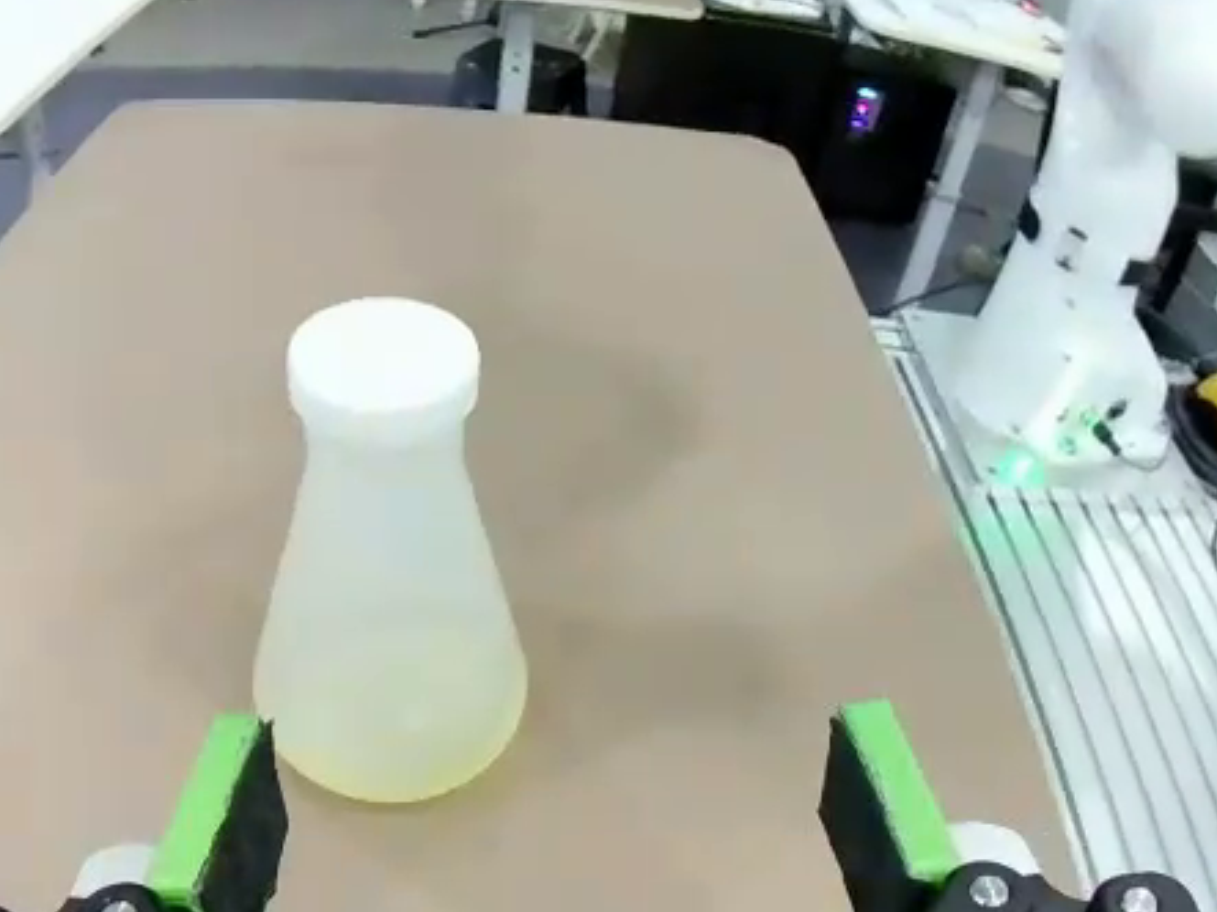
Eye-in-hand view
What would you say the width of the white cap near column 380, row 369 is? Report lengths in centimetres. Answer: approximately 5.0 centimeters
Is the translucent conical flask or the white cap near column 380, row 369 the nearer one? Answer: the white cap
